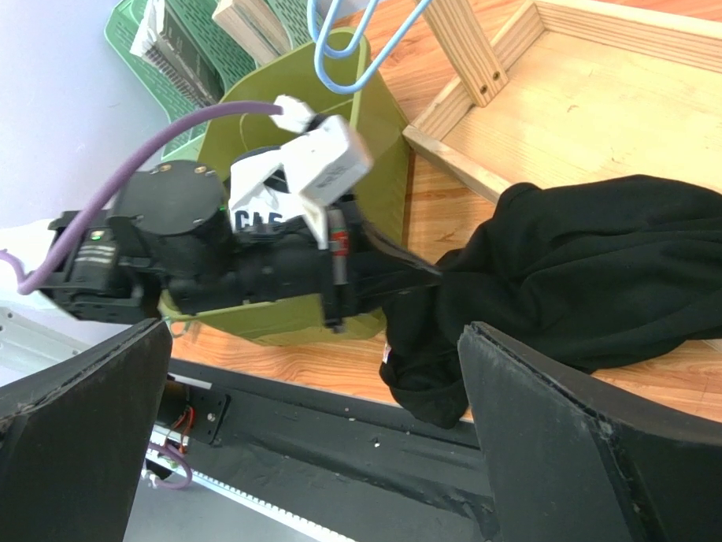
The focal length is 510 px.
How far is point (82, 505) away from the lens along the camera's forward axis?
92 mm

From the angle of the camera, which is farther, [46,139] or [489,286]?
[46,139]

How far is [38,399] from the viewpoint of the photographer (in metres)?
0.081

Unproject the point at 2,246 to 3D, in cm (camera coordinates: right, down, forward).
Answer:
(-26.7, -1.8, 35.3)

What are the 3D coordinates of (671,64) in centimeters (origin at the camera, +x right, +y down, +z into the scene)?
(32.0, -21.4, 55.4)

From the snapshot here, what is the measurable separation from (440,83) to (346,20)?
349mm

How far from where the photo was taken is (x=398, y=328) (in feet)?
1.711

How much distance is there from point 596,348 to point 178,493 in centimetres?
55.0

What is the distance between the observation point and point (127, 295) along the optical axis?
0.339m

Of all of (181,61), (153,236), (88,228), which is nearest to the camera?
(153,236)

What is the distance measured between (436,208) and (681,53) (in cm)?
28.8

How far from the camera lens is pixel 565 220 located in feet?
1.591

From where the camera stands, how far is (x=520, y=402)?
0.107m

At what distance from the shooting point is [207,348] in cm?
77.3

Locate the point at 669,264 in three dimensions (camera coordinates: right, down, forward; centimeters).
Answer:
(24.0, -0.5, 41.9)

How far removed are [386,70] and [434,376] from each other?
0.542m

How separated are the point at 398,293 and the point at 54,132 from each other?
783 millimetres

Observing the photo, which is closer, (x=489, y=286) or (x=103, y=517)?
(x=103, y=517)

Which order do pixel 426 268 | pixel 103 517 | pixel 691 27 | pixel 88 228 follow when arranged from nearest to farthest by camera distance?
pixel 103 517, pixel 88 228, pixel 426 268, pixel 691 27

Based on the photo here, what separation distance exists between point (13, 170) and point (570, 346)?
887 millimetres

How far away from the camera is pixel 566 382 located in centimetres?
9.8

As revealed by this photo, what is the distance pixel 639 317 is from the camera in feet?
1.415

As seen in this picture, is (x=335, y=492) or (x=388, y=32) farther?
(x=388, y=32)
